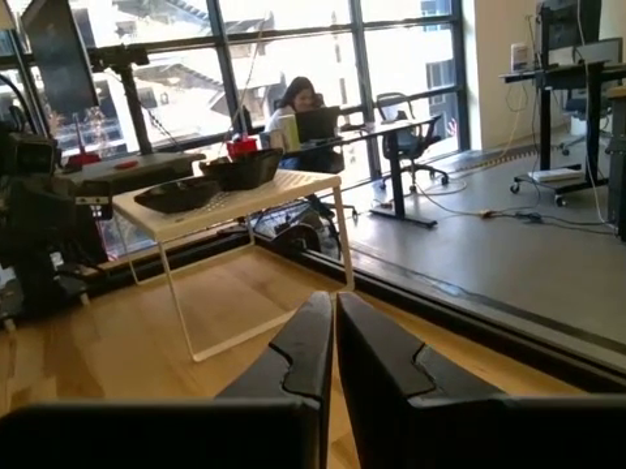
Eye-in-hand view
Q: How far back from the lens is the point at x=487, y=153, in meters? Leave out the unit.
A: 4.950
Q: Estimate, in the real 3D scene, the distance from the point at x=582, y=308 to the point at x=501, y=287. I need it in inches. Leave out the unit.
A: 14.7
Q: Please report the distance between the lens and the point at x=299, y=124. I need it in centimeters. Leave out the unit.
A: 263.5
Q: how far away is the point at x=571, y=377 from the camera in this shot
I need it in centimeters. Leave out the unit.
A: 34.5
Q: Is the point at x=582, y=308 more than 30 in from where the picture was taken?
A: Yes.
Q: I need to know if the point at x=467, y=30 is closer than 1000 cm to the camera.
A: Yes.
